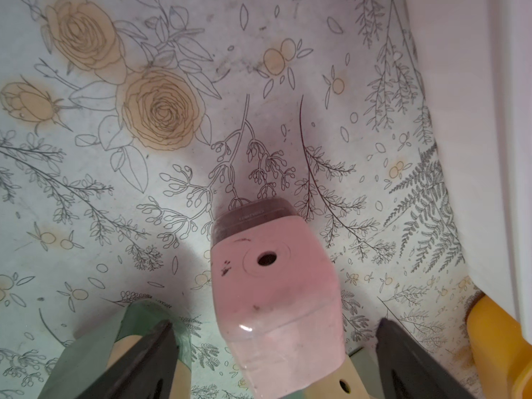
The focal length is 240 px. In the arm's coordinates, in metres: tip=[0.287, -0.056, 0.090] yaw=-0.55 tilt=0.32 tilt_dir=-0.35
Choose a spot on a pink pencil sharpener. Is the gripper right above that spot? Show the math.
Pink pencil sharpener: pixel (274, 278)
Where the gripper would land: (276, 318)
Offset right in the image ≈ 0.002 m
Offset up in the image ≈ 0.010 m
Image right, in the arm's axes = (cos(yaw), sin(yaw)) = (cos(-0.55), sin(-0.55)) = (0.853, -0.523)
Image up, in the arm's axes = (-sin(yaw), cos(yaw)) = (0.523, 0.853)
Move = offset right * image right + offset up * image up = 0.002 * (0.853, -0.523) + 0.010 * (0.523, 0.853) = (0.007, 0.007) m
Target = tip + move = (0.287, -0.056) + (0.007, 0.007) = (0.294, -0.049) m
Distance to move = sqrt(0.007^2 + 0.007^2) = 0.010 m
Lined up (within 0.02 m)? 0.010 < 0.02, so yes
